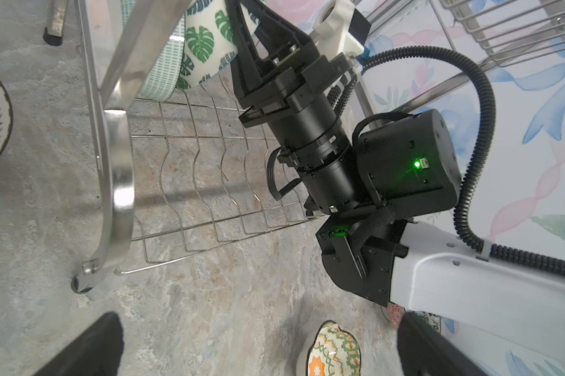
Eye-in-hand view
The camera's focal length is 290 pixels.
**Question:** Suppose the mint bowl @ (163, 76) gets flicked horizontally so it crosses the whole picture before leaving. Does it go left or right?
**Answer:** Right.

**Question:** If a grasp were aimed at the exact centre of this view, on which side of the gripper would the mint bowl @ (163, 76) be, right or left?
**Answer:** Left.

